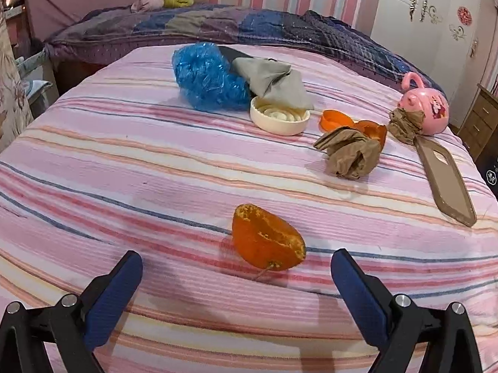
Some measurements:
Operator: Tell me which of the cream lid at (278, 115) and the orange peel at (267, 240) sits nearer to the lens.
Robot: The orange peel
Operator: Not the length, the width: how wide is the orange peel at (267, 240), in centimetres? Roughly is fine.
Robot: 4 cm
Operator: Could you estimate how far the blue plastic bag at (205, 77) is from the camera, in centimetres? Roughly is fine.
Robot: 20 cm
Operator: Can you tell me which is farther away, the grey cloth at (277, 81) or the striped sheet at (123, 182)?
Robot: The grey cloth
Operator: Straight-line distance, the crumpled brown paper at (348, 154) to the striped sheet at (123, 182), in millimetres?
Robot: 170 mm
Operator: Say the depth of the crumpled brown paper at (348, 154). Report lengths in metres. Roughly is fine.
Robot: 0.16 m
